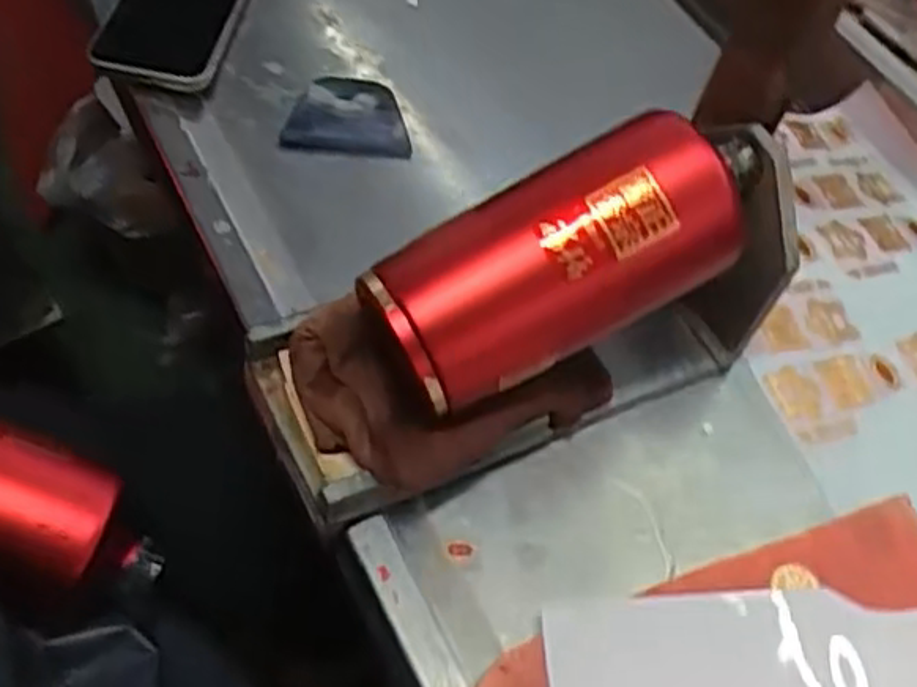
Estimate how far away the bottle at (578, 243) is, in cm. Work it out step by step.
Endpoints: (399, 347), (755, 153)
Actual size: about 18.4 cm
Apparent size = sqrt((755 - 399)^2 + (347 - 153)^2) = 405 px
Focal length: about 970 px
Depth = focal length * actual size / apparent size = 970 * 18.4 / 405 = 44.1 cm
